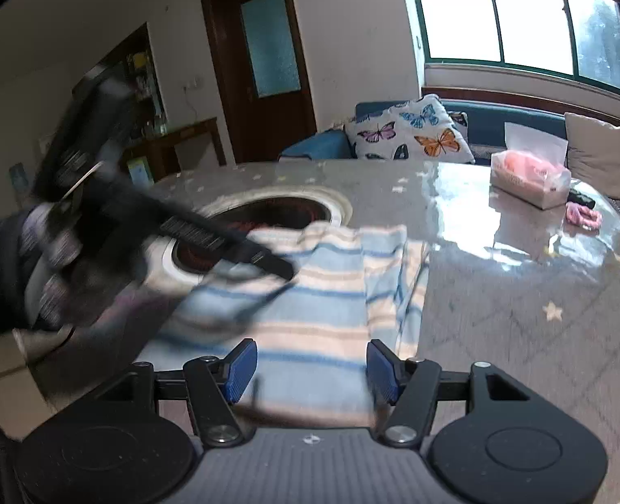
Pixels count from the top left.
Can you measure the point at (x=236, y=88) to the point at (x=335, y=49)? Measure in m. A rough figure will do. 1.0
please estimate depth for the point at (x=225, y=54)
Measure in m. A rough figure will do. 2.2
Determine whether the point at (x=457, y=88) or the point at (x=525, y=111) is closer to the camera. point at (x=525, y=111)
